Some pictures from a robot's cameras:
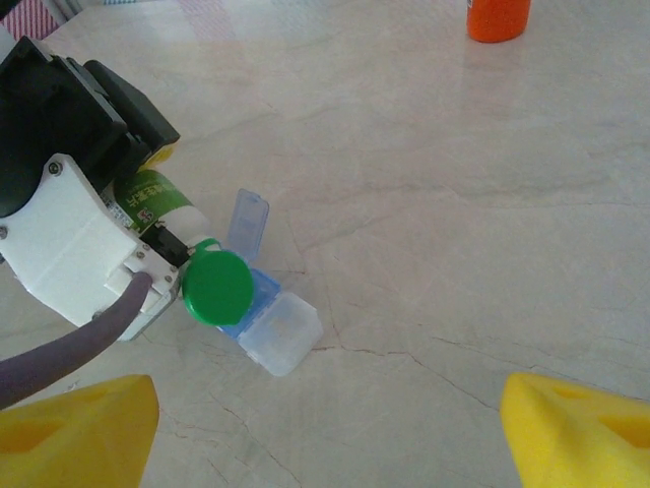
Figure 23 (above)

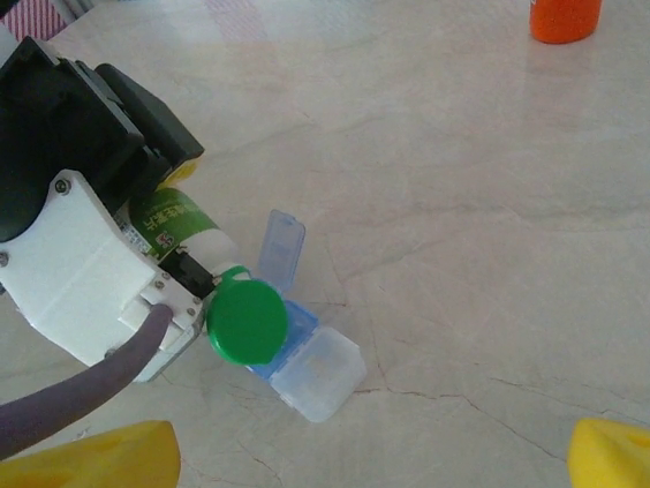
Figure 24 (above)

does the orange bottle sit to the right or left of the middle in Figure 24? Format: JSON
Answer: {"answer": "right"}
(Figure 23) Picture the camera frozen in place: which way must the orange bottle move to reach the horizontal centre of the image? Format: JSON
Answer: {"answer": "left"}
